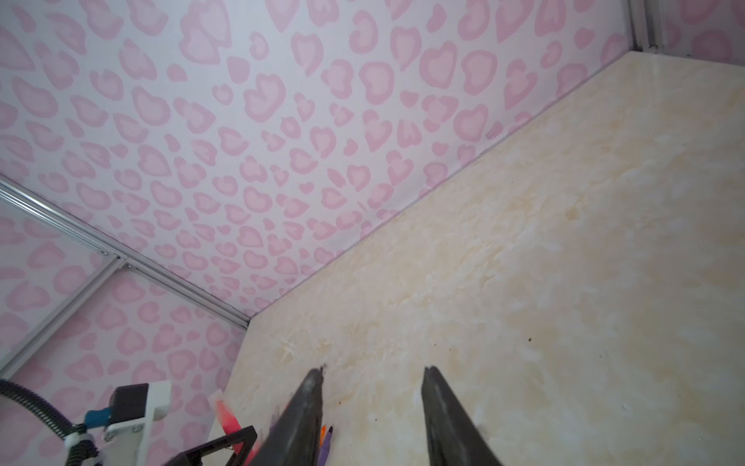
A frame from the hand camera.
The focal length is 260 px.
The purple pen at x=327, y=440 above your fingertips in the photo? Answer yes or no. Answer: no
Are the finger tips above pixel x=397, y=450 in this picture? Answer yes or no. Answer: yes
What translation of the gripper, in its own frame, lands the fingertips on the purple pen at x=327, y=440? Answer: 6.2 centimeters left, 34.8 centimeters down, 15.7 centimeters forward
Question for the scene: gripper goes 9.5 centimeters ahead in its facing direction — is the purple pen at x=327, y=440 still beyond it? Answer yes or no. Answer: yes
